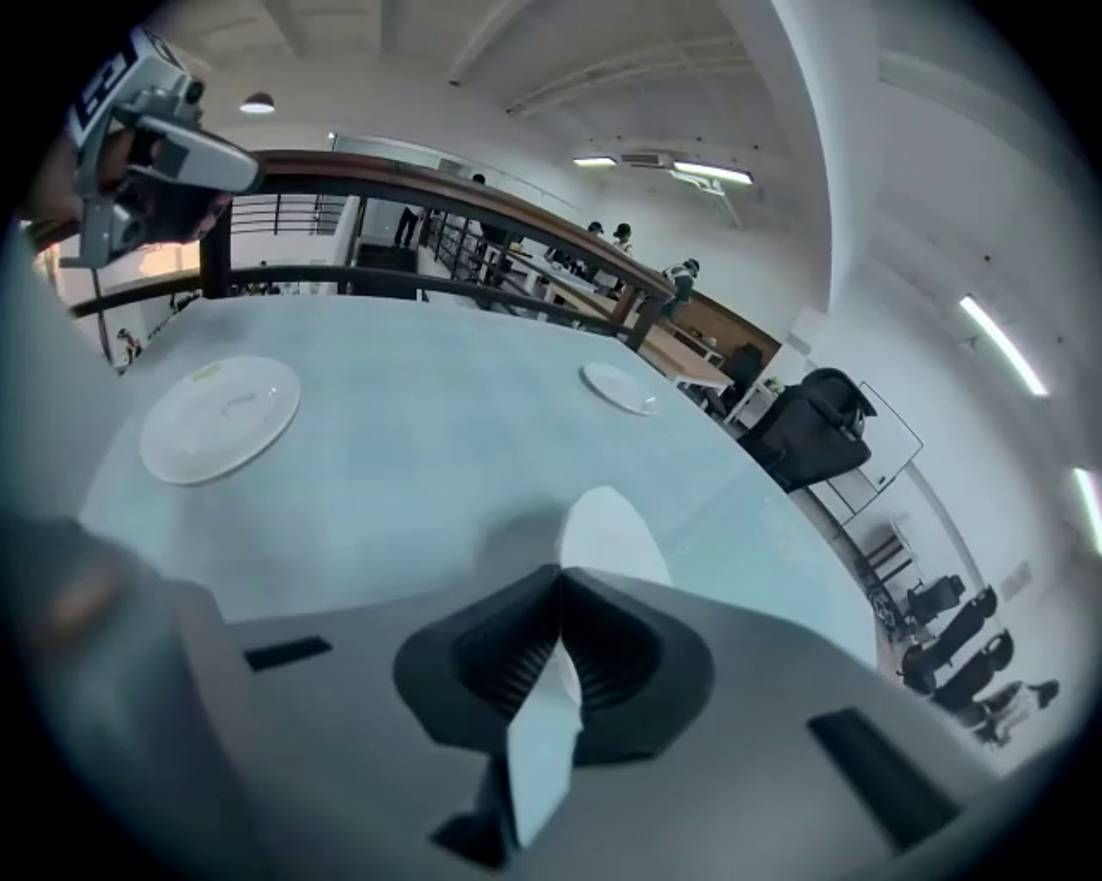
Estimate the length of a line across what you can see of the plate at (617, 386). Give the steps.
True span ≈ 16.0 cm
Endpoints: (584, 366), (656, 410)
Span in the image = √((656 - 584)² + (410 - 366)²) = 84 px
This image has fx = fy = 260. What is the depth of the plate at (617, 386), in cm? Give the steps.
Distance = focal length · true span / span in the image = 260 · 16.0 / 84 = 49.5 cm
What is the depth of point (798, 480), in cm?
86.4
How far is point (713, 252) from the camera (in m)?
3.61
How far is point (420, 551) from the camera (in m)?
0.14
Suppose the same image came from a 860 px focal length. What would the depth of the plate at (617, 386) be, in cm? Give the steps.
Distance = focal length · true span / span in the image = 860 · 16.0 / 84 = 163.8 cm
